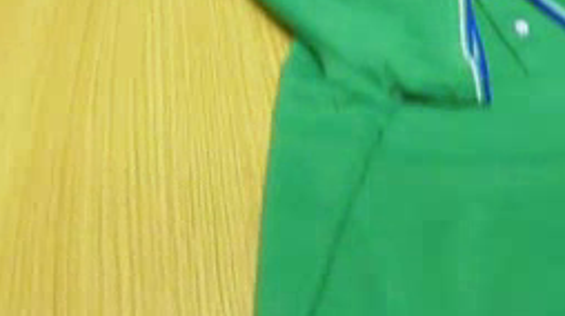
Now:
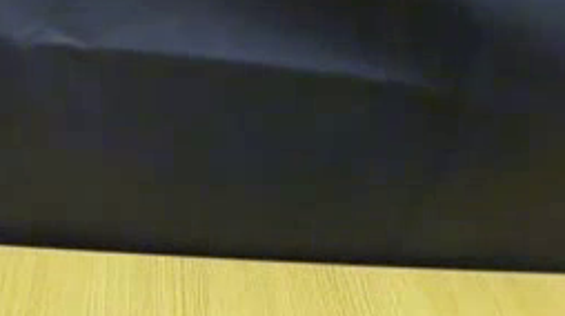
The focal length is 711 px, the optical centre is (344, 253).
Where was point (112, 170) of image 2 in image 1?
out of view
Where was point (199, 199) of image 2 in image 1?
out of view
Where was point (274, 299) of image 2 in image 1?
out of view
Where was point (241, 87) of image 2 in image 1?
out of view
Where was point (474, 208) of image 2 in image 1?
out of view
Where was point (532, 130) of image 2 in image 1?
out of view
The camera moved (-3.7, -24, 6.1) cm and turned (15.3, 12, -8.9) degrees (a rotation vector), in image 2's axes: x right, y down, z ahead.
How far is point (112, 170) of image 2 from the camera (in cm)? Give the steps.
In image 1: out of view, so can't triangulate
Depth by eye: about 48.9 cm
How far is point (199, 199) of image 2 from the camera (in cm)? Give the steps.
In image 1: out of view, so can't triangulate
Depth by eye: about 52.3 cm
